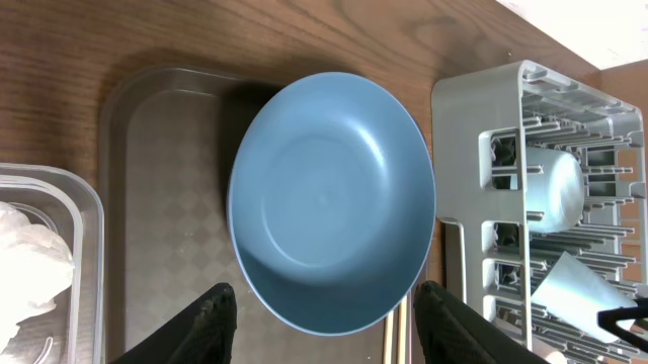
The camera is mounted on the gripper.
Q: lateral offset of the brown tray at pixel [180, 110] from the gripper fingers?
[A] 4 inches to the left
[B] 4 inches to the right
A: A
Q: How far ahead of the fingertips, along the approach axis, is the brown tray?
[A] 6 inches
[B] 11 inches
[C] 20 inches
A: A
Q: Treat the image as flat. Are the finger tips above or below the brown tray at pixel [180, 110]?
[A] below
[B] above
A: A
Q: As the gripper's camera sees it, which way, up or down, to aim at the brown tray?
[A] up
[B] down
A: A
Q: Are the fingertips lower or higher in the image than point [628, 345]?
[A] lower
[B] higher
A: B
